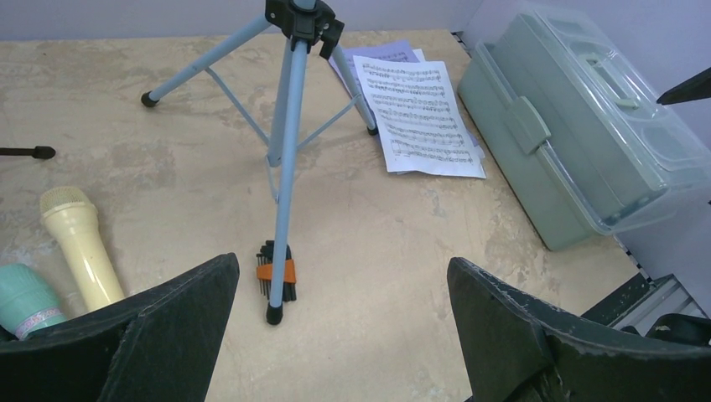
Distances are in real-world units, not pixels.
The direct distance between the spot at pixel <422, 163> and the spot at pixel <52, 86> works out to 55.8 cm.
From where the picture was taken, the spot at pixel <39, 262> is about 38.8 cm away.
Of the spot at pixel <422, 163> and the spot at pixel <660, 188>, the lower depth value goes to the spot at pixel <660, 188>.
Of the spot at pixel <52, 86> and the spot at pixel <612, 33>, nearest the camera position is the spot at pixel <52, 86>.
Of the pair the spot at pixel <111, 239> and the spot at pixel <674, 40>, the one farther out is the spot at pixel <674, 40>.
